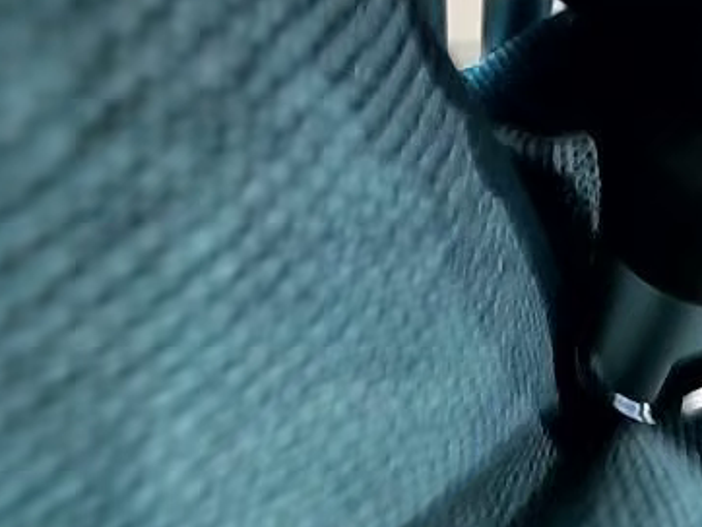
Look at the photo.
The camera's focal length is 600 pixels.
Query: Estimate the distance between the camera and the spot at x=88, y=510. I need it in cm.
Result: Approx. 5.9 centimetres.
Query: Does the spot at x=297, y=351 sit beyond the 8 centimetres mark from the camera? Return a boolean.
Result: False
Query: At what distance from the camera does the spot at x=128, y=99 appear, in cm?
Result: Approx. 5.2 centimetres.
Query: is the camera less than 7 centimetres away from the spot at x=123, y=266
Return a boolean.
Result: True
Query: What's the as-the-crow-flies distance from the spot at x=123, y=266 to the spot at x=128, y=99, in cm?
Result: Approx. 1.4 centimetres.
